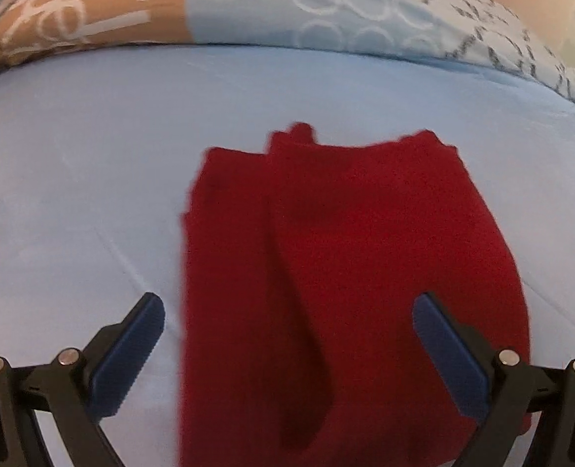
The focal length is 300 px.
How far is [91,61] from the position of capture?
0.429 meters

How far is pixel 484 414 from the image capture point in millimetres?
56

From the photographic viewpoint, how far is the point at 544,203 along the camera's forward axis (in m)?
0.300

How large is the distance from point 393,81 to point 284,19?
0.708 feet

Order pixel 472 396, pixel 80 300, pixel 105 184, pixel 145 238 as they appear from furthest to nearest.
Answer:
pixel 105 184
pixel 145 238
pixel 80 300
pixel 472 396

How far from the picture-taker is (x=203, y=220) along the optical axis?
226mm

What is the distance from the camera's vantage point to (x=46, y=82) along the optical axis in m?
0.386

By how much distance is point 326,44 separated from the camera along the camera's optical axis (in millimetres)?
467

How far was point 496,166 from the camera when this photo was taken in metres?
0.330

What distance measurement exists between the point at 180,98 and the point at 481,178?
399mm

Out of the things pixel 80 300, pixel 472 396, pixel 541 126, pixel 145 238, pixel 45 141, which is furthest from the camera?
pixel 541 126

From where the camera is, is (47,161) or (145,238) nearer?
(145,238)

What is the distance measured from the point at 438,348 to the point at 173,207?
0.232 m

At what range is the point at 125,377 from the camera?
0.077 meters

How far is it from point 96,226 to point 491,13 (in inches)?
41.78

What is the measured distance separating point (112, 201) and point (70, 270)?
0.078 meters

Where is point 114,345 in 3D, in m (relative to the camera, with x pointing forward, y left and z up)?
(0.076, 0.051, -0.035)

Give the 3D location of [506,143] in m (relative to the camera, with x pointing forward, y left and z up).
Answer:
(0.369, -0.342, 0.130)

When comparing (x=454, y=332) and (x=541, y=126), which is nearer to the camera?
(x=454, y=332)

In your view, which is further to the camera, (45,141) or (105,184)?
(45,141)

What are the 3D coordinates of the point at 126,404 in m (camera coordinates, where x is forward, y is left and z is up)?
(0.156, 0.104, -0.115)

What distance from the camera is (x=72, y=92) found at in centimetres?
36.2

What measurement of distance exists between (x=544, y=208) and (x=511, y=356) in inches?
14.38
